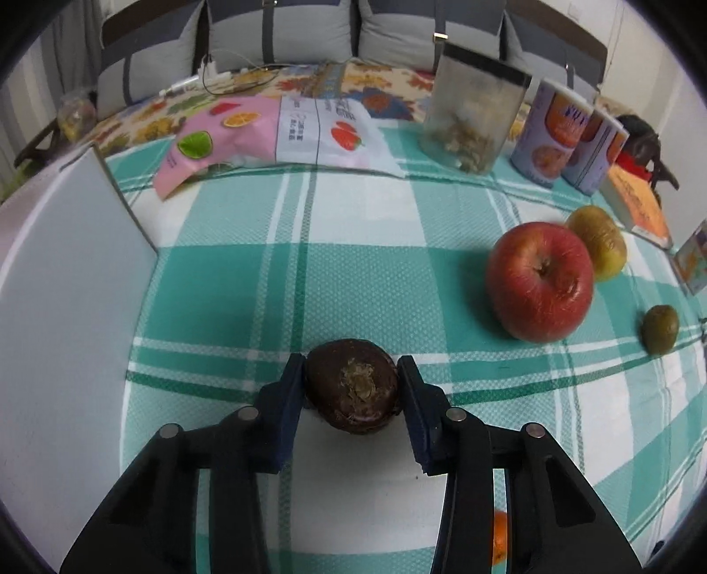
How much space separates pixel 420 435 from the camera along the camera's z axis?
7.4 centimetres

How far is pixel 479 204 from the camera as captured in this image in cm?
20.1

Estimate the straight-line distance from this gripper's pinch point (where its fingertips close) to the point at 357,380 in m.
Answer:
0.03

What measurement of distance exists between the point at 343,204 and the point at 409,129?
15.5 centimetres

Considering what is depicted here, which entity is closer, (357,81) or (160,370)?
(160,370)

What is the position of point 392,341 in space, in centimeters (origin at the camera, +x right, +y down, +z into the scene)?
(2.2, 2.5, 13.9)

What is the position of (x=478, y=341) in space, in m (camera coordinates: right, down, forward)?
(0.072, 0.028, 0.140)

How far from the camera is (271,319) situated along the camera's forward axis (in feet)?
0.47

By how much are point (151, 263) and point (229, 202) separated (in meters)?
0.08

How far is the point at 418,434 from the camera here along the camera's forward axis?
0.255 feet

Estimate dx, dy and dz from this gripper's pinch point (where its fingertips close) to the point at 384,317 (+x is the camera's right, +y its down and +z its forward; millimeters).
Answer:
(19, -21, 15)

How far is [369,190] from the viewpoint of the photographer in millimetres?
200

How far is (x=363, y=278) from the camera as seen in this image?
0.16 meters

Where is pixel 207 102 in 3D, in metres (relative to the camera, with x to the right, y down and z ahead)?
(-0.369, -0.494, 0.510)

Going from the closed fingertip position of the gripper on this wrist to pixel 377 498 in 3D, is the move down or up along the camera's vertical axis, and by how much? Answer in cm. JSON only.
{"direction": "down", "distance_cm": 5.9}

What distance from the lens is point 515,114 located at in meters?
0.18

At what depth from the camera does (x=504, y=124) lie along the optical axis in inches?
7.42

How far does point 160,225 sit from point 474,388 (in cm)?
24.7

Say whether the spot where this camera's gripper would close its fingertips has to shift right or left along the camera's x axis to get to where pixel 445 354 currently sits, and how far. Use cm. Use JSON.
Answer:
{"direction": "right", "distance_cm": 5.1}

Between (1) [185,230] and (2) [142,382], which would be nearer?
(2) [142,382]

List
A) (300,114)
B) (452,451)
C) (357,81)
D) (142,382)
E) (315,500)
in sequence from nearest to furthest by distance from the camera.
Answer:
(452,451) < (315,500) < (142,382) < (300,114) < (357,81)

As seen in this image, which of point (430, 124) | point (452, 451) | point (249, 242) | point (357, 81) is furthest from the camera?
point (357, 81)

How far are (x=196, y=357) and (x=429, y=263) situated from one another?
14.8cm

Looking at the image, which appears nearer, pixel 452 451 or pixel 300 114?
pixel 452 451

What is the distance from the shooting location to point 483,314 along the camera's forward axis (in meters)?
0.15

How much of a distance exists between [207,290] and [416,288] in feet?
0.41

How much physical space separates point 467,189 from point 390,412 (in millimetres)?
194
